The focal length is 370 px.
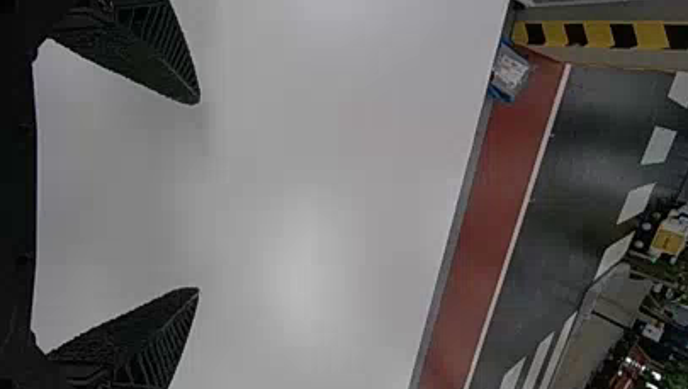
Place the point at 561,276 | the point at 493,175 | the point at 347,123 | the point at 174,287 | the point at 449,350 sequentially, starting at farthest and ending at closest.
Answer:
the point at 561,276 > the point at 449,350 > the point at 493,175 > the point at 347,123 > the point at 174,287

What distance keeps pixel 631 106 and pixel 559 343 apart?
332.0cm

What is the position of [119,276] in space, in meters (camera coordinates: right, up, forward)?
(-0.137, -0.050, 0.224)

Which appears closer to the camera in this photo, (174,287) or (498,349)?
(174,287)

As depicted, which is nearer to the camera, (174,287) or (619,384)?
(174,287)

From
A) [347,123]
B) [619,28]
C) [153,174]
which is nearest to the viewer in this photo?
[153,174]

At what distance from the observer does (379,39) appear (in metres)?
0.30

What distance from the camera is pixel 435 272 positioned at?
0.48 m

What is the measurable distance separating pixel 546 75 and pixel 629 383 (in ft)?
32.87

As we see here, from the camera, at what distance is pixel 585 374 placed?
7.15 metres

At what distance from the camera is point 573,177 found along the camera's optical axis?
3357mm

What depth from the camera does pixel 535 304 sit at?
379.5 centimetres

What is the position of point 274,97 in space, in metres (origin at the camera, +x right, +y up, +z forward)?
(-0.048, 0.067, 0.253)

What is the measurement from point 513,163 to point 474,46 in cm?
226.0

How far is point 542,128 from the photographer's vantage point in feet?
8.25

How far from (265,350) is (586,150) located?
12.696 ft

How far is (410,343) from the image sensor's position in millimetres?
504

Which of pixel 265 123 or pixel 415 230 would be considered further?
pixel 415 230

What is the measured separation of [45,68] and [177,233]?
113mm

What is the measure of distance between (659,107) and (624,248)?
280.0 cm

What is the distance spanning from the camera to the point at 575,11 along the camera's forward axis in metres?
1.67

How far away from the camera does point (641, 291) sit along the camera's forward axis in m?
8.33

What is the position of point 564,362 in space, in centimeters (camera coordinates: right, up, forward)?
(343.2, -261.9, 565.4)
